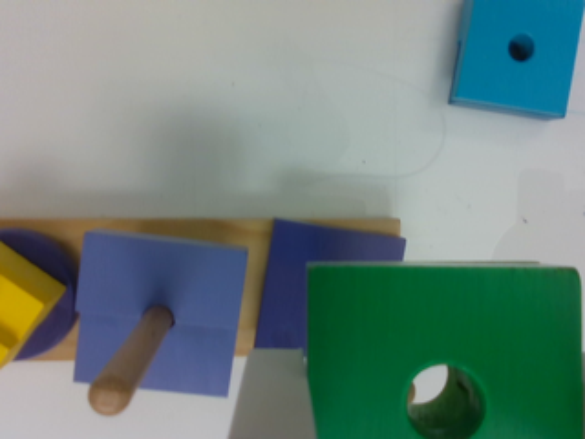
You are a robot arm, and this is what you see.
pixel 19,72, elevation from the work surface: 0 millimeters.
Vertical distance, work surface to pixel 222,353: 83 millimeters.
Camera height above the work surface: 361 millimeters.
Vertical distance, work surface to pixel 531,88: 25 millimeters.
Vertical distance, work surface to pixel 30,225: 18 millimeters.
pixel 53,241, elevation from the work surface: 28 millimeters.
